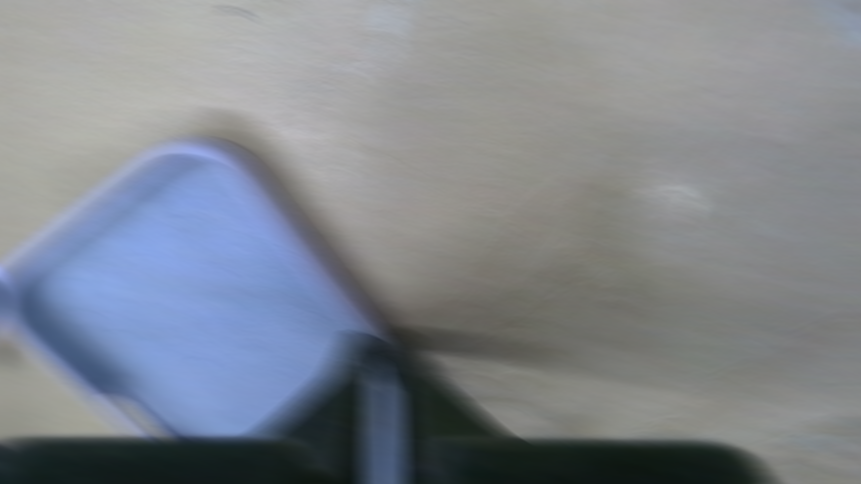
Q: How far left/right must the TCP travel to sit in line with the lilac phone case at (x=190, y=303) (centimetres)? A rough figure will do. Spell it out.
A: left six centimetres
